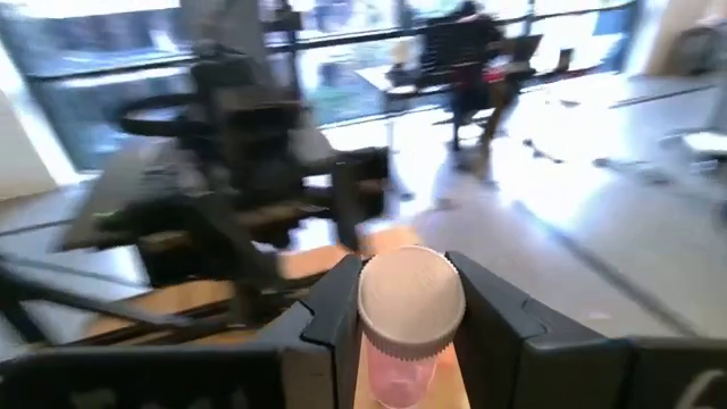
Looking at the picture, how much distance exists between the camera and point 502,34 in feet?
8.026

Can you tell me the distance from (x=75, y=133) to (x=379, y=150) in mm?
3782

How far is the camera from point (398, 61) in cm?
268.7

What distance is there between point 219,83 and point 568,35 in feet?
15.553

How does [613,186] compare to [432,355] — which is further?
[613,186]

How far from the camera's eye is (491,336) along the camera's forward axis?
0.233 ft

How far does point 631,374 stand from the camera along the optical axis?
39mm

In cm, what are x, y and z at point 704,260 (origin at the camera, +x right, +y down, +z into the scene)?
(183.8, 30.8, 200.7)

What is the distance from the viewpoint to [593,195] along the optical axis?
260.3 cm

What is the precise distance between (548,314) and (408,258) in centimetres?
3.4

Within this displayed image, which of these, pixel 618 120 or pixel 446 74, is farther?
pixel 618 120

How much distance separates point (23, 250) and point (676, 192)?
4352 millimetres

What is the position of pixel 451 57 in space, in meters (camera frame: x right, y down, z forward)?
(0.519, -0.949, 2.364)

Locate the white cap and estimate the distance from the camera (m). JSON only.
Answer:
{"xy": [412, 298], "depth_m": 0.085}

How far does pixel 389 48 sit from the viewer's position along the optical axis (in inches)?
139.20

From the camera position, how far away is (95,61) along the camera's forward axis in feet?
9.591

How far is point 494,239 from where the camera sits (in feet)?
7.549

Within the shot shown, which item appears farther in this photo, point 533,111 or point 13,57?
point 533,111
